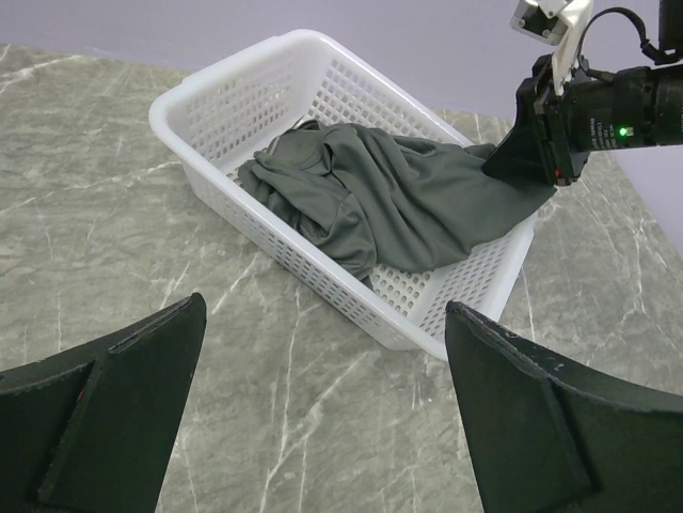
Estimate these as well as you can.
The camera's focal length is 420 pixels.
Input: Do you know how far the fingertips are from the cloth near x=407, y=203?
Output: 32.5 cm
